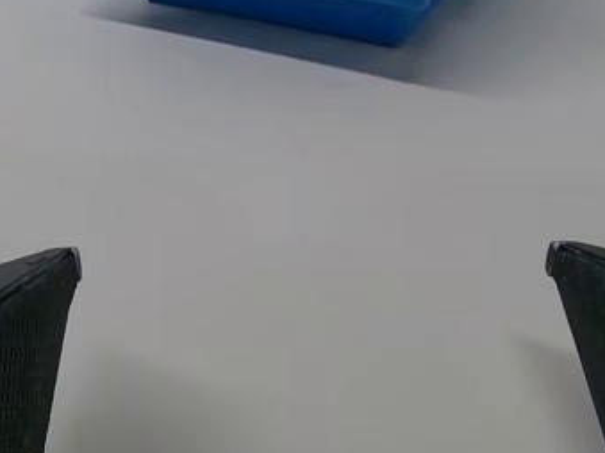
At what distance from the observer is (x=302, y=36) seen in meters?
0.23

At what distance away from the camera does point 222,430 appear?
0.363 ft

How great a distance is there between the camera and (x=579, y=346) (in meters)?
0.10

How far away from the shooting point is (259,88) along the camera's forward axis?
8.18 inches

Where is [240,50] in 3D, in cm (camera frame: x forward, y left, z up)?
(22.5, 2.0, 5.7)

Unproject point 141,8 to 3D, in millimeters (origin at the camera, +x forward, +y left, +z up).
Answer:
(250, 58, 80)

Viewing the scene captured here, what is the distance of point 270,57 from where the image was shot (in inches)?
8.73

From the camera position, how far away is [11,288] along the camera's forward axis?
0.08m

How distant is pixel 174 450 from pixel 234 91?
0.408 ft

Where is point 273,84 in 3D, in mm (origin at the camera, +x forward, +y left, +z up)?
(209, 9, 42)

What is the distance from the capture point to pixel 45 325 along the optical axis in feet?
0.28

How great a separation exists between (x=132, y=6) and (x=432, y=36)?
0.353 feet

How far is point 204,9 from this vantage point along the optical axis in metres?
0.24

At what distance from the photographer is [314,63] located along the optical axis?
219 mm
